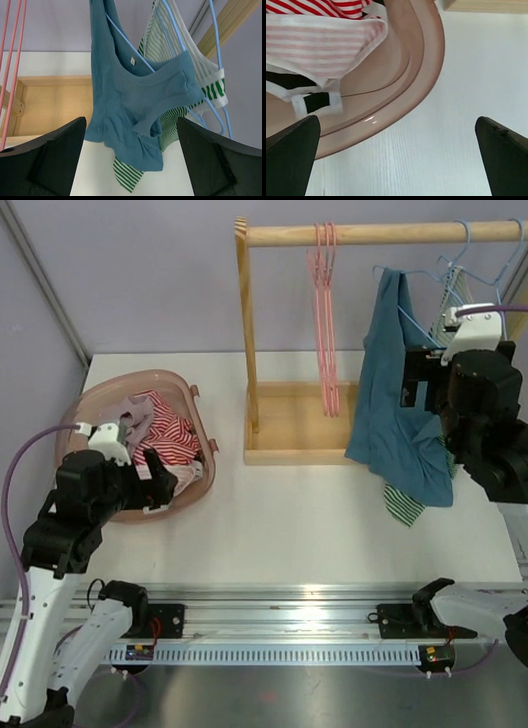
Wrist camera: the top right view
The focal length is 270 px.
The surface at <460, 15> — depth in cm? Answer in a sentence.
The depth is 43 cm.

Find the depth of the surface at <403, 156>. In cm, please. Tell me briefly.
39 cm or so.

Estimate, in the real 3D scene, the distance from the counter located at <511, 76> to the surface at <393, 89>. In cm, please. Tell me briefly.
About 23 cm.

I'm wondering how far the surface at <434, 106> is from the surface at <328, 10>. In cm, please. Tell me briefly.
Best guess: 21 cm.

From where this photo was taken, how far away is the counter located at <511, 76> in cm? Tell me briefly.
Looks like 45 cm.

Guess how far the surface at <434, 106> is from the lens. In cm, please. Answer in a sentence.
I'd say 40 cm.

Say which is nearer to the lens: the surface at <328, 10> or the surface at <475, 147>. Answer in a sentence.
The surface at <328, 10> is the nearer one.

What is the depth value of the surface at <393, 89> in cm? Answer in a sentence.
It's about 32 cm away.

